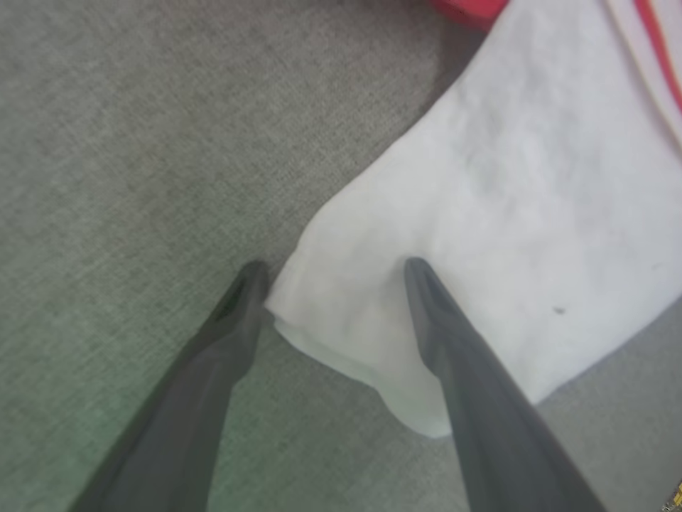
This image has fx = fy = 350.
### When you look at this photo, can you tell me which of the two, the spot at (315,231) or the spot at (673,228), is positioned farther away from the camera that took it?
the spot at (673,228)

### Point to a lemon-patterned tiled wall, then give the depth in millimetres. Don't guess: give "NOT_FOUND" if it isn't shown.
NOT_FOUND

### How far away from the viewer does the spot at (529,141) sit?
106 millimetres

### Point to a white sleeve. Don't guess: give "NOT_FOUND" if it isn't shown.
(504,212)

